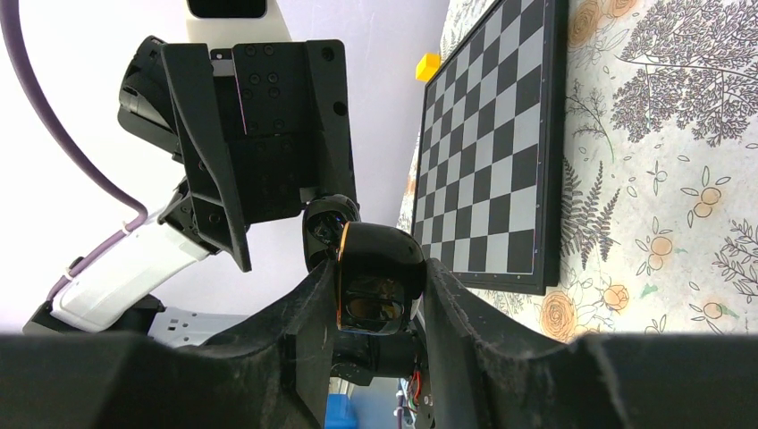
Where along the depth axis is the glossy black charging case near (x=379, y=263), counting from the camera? Approx. 0.13 m
